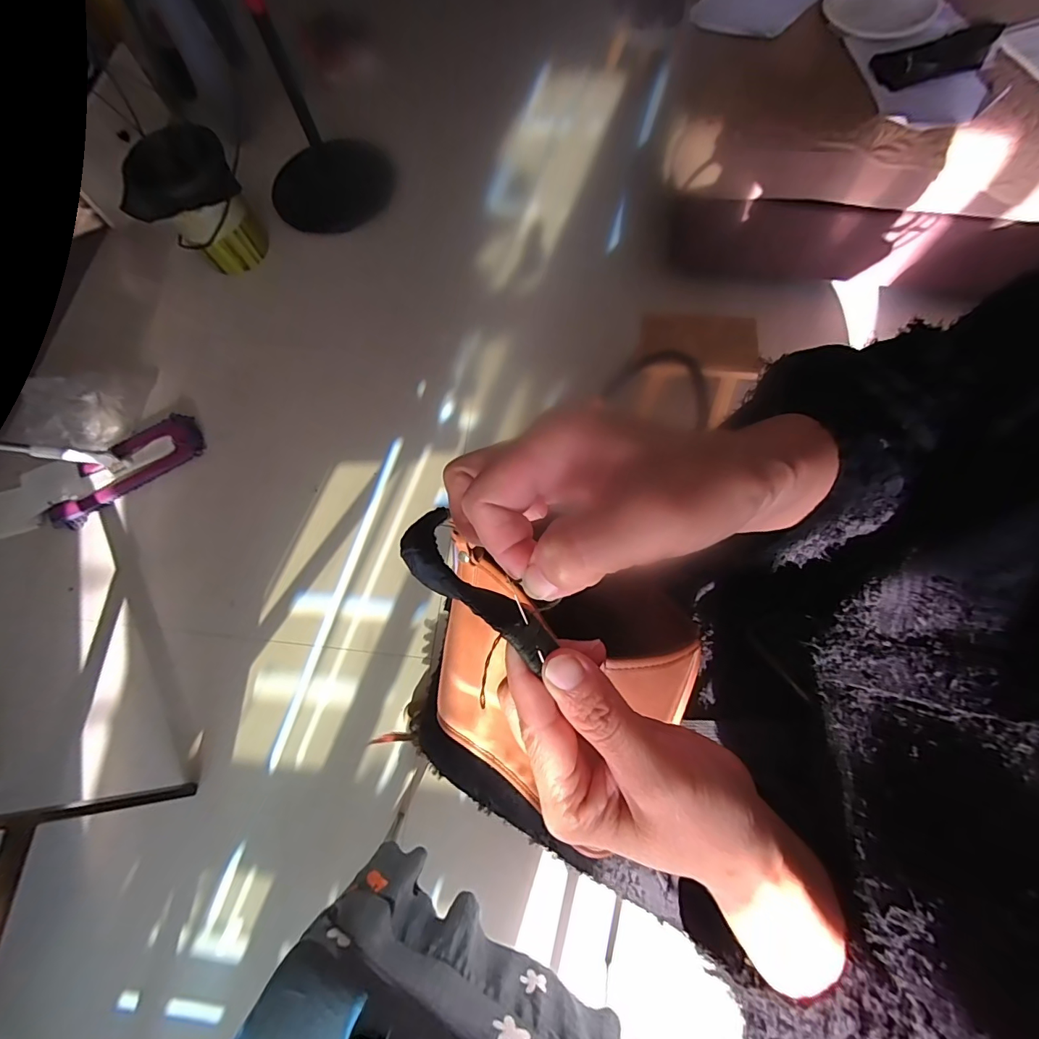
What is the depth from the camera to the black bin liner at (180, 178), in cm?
120.9
